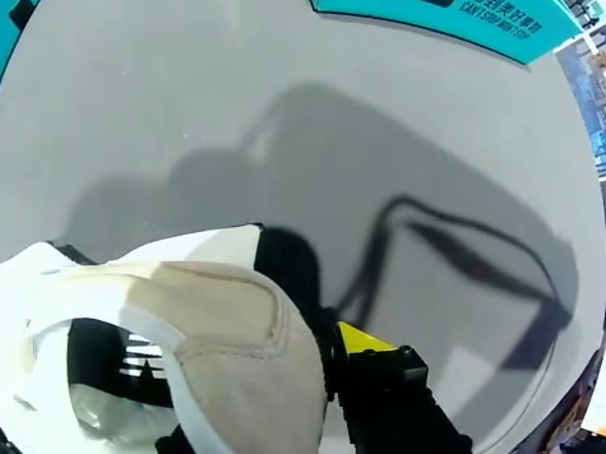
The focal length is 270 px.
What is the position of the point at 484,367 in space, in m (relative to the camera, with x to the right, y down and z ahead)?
(0.187, 0.146, 0.206)

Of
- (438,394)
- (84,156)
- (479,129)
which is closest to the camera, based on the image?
(84,156)

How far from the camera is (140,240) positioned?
0.161m

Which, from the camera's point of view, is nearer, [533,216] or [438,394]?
[438,394]

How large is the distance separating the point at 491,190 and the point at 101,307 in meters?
0.301

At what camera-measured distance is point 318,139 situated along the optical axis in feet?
0.621

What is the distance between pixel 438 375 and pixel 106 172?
1.050ft

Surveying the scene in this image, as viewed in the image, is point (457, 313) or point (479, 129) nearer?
point (457, 313)

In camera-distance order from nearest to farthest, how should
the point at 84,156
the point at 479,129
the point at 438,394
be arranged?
the point at 84,156, the point at 438,394, the point at 479,129

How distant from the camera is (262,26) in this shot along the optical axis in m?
0.189

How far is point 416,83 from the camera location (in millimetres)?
212

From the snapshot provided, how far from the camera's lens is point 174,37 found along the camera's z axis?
0.570 ft

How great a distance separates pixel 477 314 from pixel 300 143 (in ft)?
0.719

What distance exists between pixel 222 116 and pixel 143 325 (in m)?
0.157

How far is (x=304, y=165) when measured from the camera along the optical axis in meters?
0.186

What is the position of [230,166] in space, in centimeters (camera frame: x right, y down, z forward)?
(-5.0, -4.1, 17.6)

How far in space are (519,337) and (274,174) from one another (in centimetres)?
31.7

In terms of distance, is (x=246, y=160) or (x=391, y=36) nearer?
(x=246, y=160)

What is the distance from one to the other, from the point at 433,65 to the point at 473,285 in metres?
0.221

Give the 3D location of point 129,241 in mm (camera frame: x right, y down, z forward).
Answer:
(-120, 10, 159)

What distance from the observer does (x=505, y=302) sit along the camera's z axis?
0.215 metres

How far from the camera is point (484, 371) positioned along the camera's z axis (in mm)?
205

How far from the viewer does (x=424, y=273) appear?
0.197 meters
